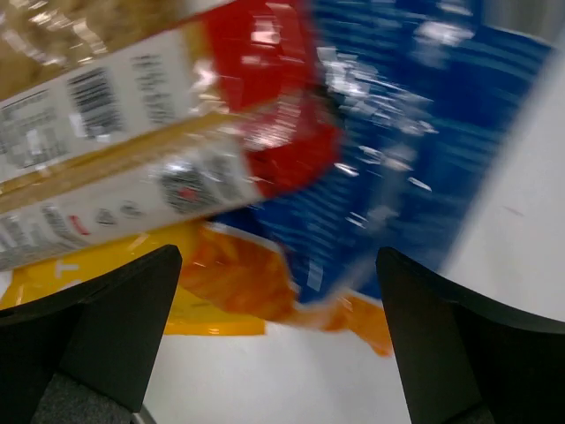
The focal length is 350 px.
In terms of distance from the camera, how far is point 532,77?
142mm

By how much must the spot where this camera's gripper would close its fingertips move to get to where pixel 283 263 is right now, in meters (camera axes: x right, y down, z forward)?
(0.002, 0.010, 0.037)

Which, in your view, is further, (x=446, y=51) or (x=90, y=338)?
(x=446, y=51)

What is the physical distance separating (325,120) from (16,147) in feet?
0.483

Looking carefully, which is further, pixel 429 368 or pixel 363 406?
pixel 363 406

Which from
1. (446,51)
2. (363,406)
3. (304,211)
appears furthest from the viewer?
(363,406)

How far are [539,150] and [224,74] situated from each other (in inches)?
7.17

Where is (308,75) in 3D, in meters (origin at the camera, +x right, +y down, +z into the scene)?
(0.008, -0.057, 0.147)

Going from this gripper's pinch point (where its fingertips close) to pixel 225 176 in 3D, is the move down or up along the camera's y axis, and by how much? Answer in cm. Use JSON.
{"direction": "up", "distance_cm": 3.4}

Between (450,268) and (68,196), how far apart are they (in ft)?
0.753

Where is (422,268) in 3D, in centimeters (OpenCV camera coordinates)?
(4.3, 1.9, 11.4)

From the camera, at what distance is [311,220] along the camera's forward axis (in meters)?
0.170

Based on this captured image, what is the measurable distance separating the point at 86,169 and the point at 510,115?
192 mm

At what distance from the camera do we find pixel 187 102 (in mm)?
149

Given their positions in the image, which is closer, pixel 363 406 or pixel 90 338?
pixel 90 338

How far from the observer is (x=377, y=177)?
0.158m

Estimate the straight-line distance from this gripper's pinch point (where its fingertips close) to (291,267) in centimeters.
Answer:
3.6

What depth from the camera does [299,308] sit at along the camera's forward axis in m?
0.186

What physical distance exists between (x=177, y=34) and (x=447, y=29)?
0.363 feet

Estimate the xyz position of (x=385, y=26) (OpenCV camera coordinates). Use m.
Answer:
(0.039, -0.076, 0.142)

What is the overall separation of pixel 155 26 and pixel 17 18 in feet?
0.207

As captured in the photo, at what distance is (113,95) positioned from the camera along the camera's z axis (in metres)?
0.153

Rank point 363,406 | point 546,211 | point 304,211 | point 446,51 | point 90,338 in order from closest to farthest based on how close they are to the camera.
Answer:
1. point 90,338
2. point 446,51
3. point 304,211
4. point 546,211
5. point 363,406

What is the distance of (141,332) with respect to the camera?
114 mm

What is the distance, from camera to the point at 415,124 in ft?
0.496

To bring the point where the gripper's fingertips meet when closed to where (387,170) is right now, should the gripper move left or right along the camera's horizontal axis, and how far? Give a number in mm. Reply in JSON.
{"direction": "right", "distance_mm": 50}

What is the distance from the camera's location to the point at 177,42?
14.5 centimetres
